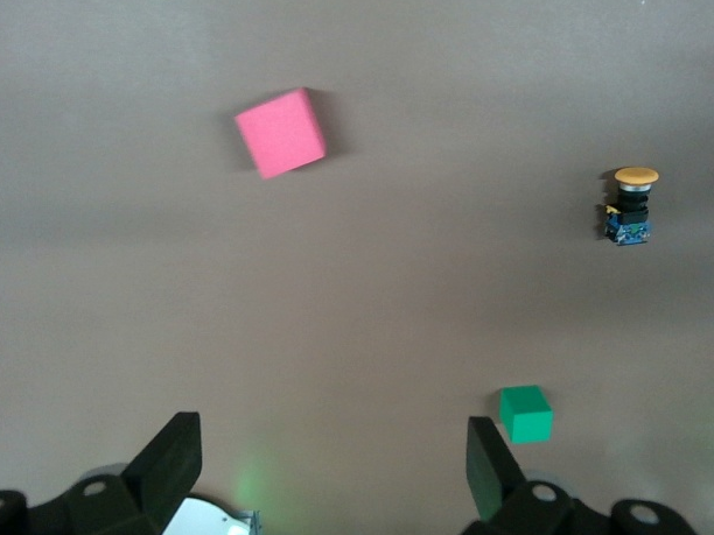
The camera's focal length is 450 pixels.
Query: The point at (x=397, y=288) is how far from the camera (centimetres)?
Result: 52.9 centimetres.
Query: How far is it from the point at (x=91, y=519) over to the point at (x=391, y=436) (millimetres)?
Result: 575 millimetres.
